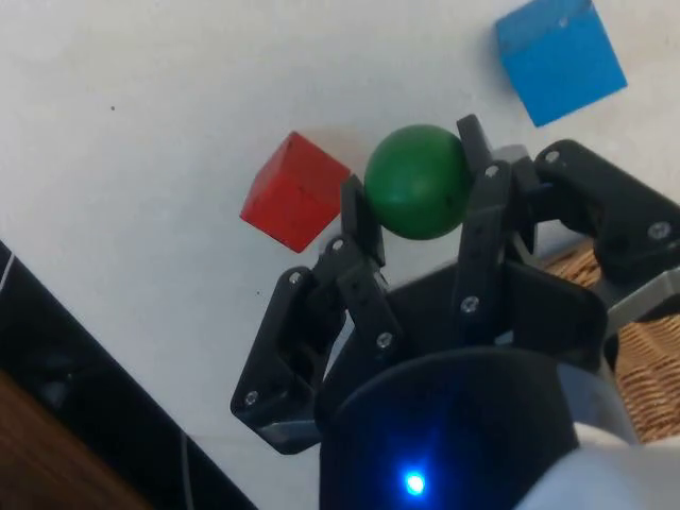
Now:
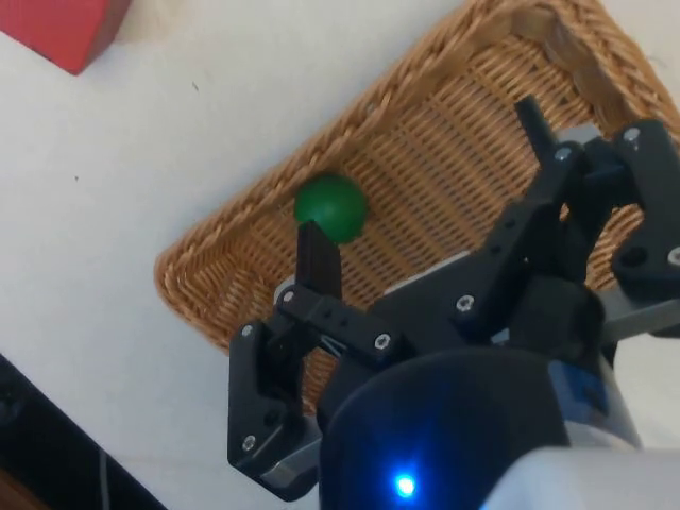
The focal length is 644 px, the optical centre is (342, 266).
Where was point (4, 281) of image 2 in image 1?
[177, 356]
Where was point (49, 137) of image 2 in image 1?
[243, 265]
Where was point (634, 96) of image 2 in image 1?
out of view
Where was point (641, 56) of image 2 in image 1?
out of view
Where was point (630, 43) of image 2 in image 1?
out of view
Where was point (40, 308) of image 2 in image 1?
[202, 376]
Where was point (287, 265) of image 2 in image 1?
hidden
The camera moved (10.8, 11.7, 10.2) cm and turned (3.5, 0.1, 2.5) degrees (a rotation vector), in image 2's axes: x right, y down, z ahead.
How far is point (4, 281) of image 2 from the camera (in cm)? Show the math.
In image 1: (177, 356)
Lens distortion: small
Without the rotation = (177, 356) rotated by (-3.5, -0.1, -2.5) degrees = (179, 404)
Parallax in x = 179 - 4 = 175 px
Pixels from centre = 179 - 342 = -163 px
Depth = (focal length * move right - pixels from centre * move ahead) / parallax = (644 * 10.8 - (-163) * 10.2) / 175 = (6955.2 - (-1662.6)) / 175 = 8617.8 / 175 = 49.2 cm
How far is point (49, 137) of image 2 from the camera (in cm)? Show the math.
In image 1: (243, 265)
Lens distortion: small
Without the rotation = (243, 265) rotated by (-3.5, -0.1, -2.5) degrees = (243, 309)
Parallax in x = 243 - 49 = 194 px
Pixels from centre = 243 - 342 = -99 px
Depth = (focal length * move right - pixels from centre * move ahead) / parallax = (644 * 10.8 - (-99) * 10.2) / 194 = (6955.2 - (-1009.8)) / 194 = 7965 / 194 = 41.1 cm
